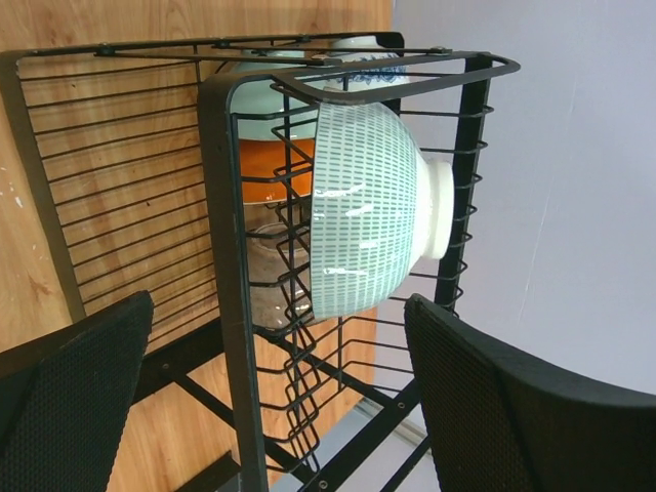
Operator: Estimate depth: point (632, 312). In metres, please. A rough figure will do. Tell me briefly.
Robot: Point (632, 312) sits about 0.55 meters away.
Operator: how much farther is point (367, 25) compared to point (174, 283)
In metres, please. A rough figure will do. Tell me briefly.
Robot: Looks like 0.11 meters.
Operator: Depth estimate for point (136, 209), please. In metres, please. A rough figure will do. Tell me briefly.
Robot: I'd estimate 0.39 meters.
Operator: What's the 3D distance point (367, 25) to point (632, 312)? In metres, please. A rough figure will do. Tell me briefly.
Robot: ~0.48 meters
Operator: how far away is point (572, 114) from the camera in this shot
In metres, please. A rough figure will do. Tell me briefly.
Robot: Roughly 0.51 meters from the viewpoint.
